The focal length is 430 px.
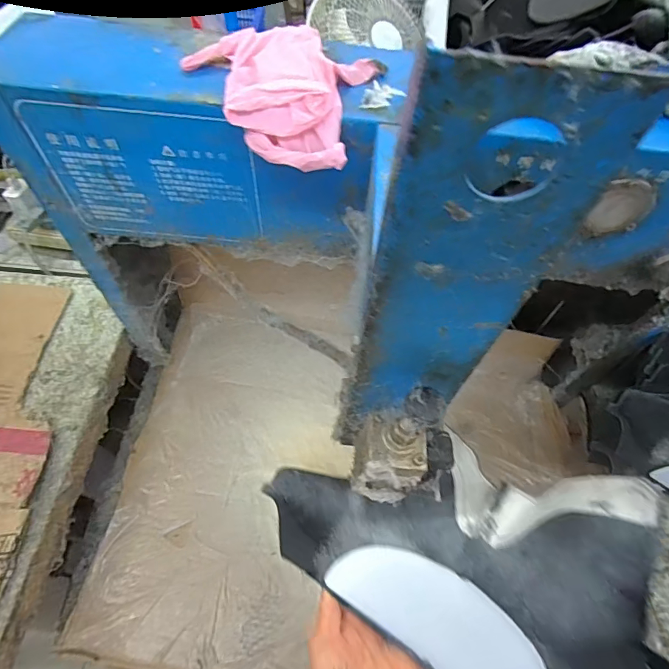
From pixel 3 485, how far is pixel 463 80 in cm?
61.1

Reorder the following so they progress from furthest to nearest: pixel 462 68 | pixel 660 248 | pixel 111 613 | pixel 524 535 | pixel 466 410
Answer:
pixel 466 410 → pixel 111 613 → pixel 660 248 → pixel 524 535 → pixel 462 68

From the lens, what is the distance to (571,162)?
0.372 ft

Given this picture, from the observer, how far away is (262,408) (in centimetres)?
66.0

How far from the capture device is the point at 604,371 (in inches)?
22.65

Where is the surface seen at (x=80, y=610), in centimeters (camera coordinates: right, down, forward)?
(-30.6, 33.3, 51.4)

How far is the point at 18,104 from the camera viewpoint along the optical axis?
0.33 metres

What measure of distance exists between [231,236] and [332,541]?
0.30 meters

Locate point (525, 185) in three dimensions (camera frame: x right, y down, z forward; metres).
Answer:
(0.154, -0.120, 0.344)

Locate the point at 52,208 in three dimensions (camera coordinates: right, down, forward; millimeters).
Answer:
(-271, -121, 410)

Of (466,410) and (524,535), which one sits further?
(466,410)

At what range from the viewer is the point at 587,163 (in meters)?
0.11

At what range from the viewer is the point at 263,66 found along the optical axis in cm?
31.5

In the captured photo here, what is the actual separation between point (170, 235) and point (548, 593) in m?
0.44

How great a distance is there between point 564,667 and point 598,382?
0.43 meters

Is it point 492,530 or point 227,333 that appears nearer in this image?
point 492,530

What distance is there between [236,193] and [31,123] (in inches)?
6.47

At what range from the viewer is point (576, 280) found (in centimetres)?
43.0

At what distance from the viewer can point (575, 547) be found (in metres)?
0.31

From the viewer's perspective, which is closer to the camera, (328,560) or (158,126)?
(158,126)

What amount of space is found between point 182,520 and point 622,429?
556mm

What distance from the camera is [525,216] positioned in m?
0.13

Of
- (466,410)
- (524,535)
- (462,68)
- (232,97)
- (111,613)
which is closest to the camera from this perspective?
(462,68)
